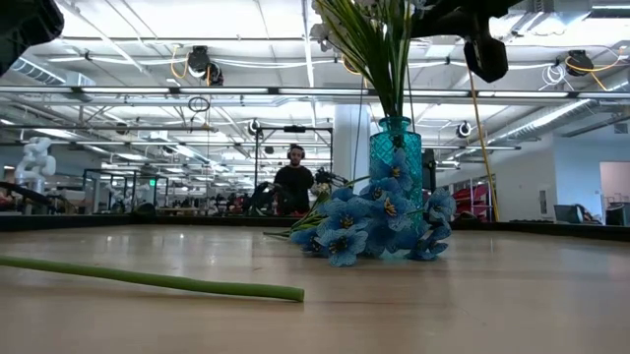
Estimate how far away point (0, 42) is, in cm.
44.6
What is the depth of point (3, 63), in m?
0.452
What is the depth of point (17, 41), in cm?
47.6
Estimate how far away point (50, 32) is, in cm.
52.8
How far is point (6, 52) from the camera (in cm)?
45.6
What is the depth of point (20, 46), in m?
0.482
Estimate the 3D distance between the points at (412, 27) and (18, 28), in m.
0.565
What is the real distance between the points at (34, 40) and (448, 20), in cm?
60.9
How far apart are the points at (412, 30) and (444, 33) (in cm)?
3.3
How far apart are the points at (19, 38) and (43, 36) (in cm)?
4.2
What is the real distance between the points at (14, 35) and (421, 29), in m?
0.570
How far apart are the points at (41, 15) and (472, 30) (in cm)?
62.6
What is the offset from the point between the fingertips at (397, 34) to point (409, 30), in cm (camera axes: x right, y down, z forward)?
1.1, 0.1, -1.1
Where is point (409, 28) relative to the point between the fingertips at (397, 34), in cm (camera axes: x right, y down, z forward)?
1.1, -0.2, -1.3
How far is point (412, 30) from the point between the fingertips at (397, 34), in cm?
1.9
